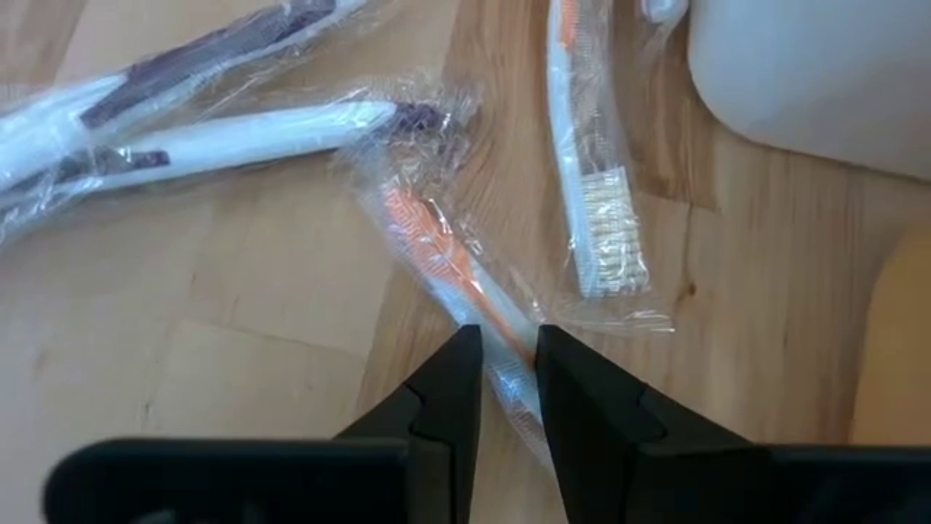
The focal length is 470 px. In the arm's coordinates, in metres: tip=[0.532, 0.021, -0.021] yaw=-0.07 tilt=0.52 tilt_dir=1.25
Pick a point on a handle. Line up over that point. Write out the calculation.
Handle: pixel (488, 315)
Spot straight below the gripper: (511, 343)
Offset right in the image: about -0.005 m
Offset up in the image: about 0.006 m
Image right, in the arm's axes = (cos(yaw), sin(yaw)) = (cos(-0.07), sin(-0.07)) = (0.998, -0.070)
Image up, in the arm's axes = (-sin(yaw), cos(yaw)) = (0.070, 0.998)
Move = offset right * image right + offset up * image up = -0.005 * (0.998, -0.070) + 0.006 * (0.070, 0.998) = (-0.005, 0.006) m
Goal = tip + move = (0.532, 0.021) + (-0.005, 0.006) = (0.527, 0.027) m
Distance to move = sqrt((-0.005)^2 + 0.006^2) = 0.008 m
Lined up before moving (within 0.02 m)? 0.008 < 0.02, so yes
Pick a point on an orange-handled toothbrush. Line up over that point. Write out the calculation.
Orange-handled toothbrush: pixel (435, 255)
Spot straight below the gripper: (511, 343)
Offset right in the image: about -0.018 m
Offset up in the image: about 0.020 m
Image right, in the arm's axes = (cos(yaw), sin(yaw)) = (cos(-0.07), sin(-0.07)) = (0.998, -0.070)
Image up, in the arm's axes = (-sin(yaw), cos(yaw)) = (0.070, 0.998)
Move = offset right * image right + offset up * image up = -0.018 * (0.998, -0.070) + 0.020 * (0.070, 0.998) = (-0.017, 0.021) m
Goal = tip + move = (0.532, 0.021) + (-0.017, 0.021) = (0.515, 0.042) m
Distance to move = sqrt((-0.017)^2 + 0.021^2) = 0.027 m
Lined up before moving (within 0.02 m)? 0.027 >= 0.02, so no
